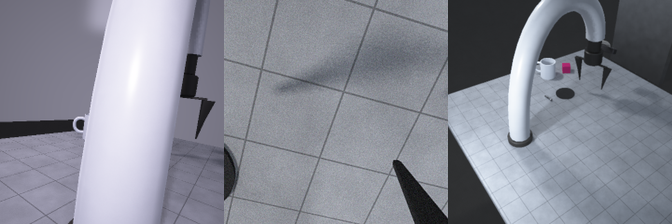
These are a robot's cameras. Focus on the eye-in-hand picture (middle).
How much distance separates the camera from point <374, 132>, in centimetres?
21.2 cm
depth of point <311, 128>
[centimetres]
20.7 cm
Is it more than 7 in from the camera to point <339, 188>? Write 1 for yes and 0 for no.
1
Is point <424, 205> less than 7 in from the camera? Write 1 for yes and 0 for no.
1
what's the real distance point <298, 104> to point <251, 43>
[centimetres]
5.3 cm
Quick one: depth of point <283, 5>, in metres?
0.165 m
